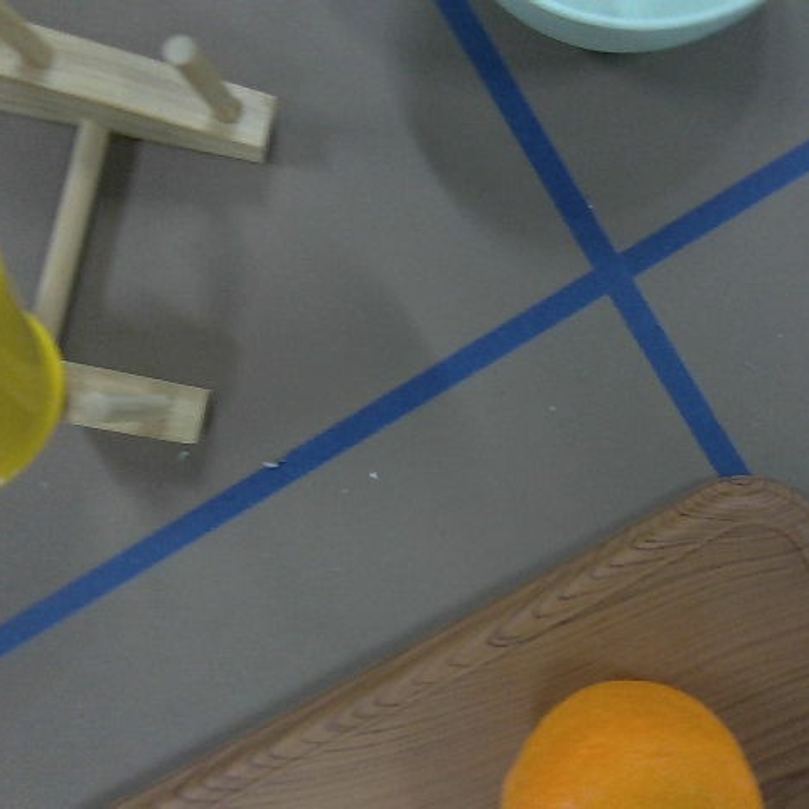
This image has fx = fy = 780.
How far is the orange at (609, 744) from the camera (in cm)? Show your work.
Real size ≈ 6.5 cm
Edge pixels: (523, 744), (739, 744)
Size in the image = 739 - 523 = 216 px
Depth = focal length · real size / size in the image = 780 · 6.5 / 216 = 23.5 cm
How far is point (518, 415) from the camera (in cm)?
27.7
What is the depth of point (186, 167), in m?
0.277
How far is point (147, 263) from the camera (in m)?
0.276
